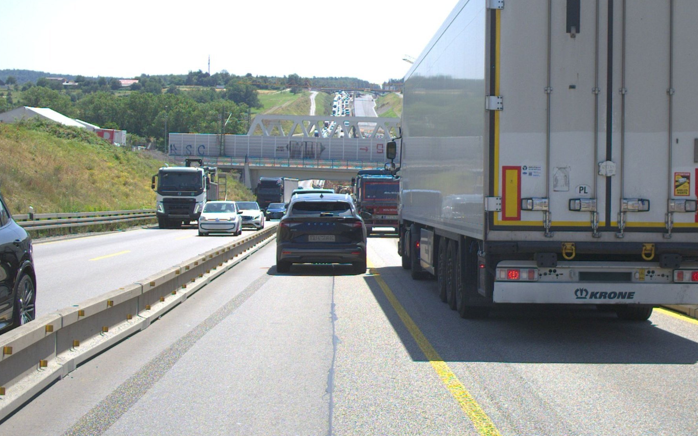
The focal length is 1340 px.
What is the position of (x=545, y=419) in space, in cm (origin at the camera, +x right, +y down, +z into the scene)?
(134, 137, 915)

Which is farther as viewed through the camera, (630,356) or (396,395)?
(630,356)

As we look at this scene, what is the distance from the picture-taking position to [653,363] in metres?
13.0

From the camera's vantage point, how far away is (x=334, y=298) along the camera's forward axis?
65.6 feet

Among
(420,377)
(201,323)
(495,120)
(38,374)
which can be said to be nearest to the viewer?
(38,374)

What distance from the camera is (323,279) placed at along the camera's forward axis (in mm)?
24281

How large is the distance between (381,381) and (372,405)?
56.8 inches

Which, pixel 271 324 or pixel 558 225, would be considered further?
pixel 271 324

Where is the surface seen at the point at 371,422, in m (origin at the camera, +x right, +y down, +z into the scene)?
(0.15, 1.38, 9.10)

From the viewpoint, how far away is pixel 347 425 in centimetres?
889

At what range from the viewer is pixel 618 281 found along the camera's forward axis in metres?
13.7

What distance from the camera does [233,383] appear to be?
1086 cm

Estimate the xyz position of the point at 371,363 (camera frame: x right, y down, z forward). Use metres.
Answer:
(0.21, 1.31, 12.20)

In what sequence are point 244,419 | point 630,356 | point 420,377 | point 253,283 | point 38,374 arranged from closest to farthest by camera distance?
point 244,419 < point 38,374 < point 420,377 < point 630,356 < point 253,283

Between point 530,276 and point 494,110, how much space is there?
5.83ft

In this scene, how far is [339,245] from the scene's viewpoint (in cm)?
2578

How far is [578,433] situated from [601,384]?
250 centimetres

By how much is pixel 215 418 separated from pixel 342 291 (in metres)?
12.1

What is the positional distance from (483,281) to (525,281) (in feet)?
8.13

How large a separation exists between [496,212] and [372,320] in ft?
10.1

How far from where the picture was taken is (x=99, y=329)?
490 inches

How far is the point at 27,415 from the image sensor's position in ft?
30.1

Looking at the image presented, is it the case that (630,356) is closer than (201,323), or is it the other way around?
(630,356)
